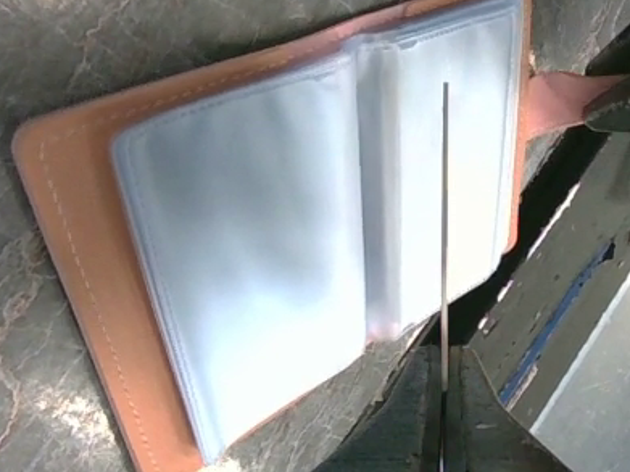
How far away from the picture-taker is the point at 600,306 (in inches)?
14.49

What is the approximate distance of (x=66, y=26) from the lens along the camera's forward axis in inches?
5.39

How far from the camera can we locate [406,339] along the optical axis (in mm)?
251

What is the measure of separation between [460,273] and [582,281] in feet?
0.44

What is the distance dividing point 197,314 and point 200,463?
4.5 centimetres

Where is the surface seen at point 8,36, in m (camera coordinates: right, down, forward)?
(-0.050, -0.033, 0.132)

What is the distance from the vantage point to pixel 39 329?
15.6 centimetres

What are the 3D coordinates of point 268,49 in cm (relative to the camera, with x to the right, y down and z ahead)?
(-1.0, -4.2, 16.4)

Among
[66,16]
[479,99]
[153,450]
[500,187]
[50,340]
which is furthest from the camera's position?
[500,187]

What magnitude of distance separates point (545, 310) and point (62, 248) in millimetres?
239

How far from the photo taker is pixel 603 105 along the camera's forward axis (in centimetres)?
21.5

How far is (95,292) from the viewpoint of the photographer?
0.16 meters

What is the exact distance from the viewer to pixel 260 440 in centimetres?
21.7

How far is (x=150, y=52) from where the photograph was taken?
14.9 cm

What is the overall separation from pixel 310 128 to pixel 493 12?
0.236 ft

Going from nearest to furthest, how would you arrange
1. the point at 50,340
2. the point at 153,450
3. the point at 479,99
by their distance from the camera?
1. the point at 50,340
2. the point at 153,450
3. the point at 479,99

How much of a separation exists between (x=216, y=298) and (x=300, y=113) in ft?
0.16

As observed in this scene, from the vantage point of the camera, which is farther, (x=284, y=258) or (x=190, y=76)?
(x=284, y=258)

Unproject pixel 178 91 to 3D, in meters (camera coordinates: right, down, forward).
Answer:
(-0.027, -0.030, 0.154)

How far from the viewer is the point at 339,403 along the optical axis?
0.24 meters

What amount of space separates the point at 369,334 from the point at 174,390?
67 millimetres

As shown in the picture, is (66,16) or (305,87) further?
(305,87)

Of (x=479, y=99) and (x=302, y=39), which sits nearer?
(x=302, y=39)
